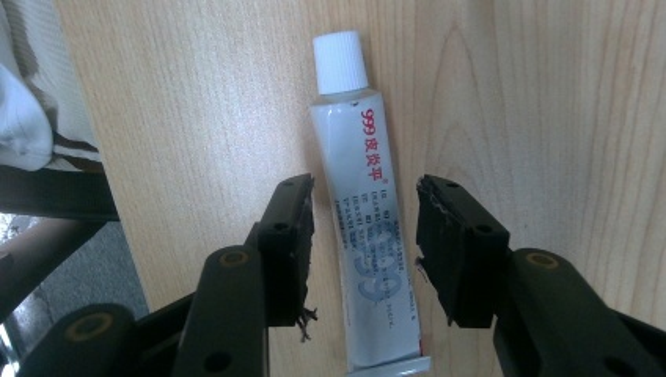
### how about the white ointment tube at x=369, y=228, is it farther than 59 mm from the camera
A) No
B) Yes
B)

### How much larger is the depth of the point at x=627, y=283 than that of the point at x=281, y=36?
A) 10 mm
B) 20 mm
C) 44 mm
B)

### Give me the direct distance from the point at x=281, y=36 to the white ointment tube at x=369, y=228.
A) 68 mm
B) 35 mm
A)

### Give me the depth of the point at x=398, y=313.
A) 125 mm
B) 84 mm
A)

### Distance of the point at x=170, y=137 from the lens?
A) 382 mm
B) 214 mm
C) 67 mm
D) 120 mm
D)

